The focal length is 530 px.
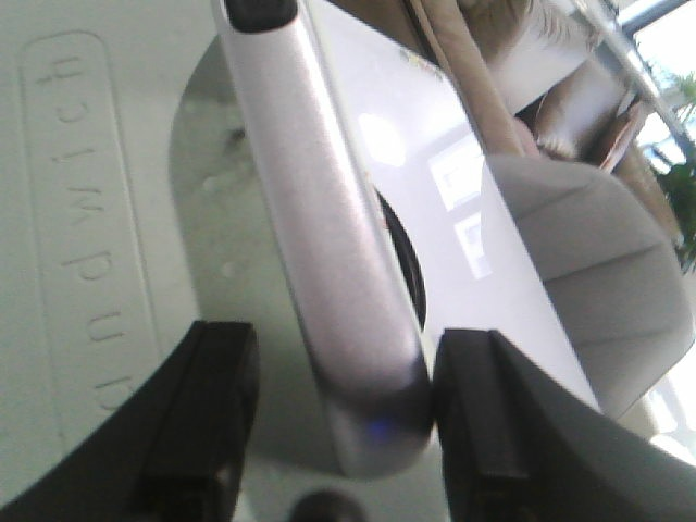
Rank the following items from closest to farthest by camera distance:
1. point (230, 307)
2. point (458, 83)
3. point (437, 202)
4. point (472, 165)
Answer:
1. point (230, 307)
2. point (437, 202)
3. point (472, 165)
4. point (458, 83)

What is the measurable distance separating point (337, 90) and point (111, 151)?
0.110 m

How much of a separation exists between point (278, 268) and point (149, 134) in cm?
7.4

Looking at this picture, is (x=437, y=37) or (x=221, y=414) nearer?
(x=221, y=414)

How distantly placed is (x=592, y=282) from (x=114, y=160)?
92.5 cm

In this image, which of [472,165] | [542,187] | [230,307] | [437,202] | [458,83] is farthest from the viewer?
[458,83]

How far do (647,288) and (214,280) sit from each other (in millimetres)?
911

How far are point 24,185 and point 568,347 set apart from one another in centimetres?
79.4

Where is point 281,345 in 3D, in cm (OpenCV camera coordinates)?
(-1.9, 3.0, 14.7)

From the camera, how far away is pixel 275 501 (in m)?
0.135

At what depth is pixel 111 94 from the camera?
0.202 metres

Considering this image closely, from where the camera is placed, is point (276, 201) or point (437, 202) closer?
point (276, 201)

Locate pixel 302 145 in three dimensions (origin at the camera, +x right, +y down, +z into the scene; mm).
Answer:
(-10, -19, 111)

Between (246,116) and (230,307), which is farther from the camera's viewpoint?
(230,307)

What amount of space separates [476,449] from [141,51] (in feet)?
0.636

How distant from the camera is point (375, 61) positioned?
2.469ft

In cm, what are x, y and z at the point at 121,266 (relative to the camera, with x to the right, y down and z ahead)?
(-7.5, 1.0, 17.6)

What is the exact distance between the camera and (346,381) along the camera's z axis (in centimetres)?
10.4

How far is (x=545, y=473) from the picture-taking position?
7.5 cm

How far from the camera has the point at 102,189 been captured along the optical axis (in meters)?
0.187

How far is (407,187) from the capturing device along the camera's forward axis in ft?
2.148

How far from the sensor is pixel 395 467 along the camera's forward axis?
11.1cm

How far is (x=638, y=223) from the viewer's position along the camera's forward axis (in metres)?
0.935
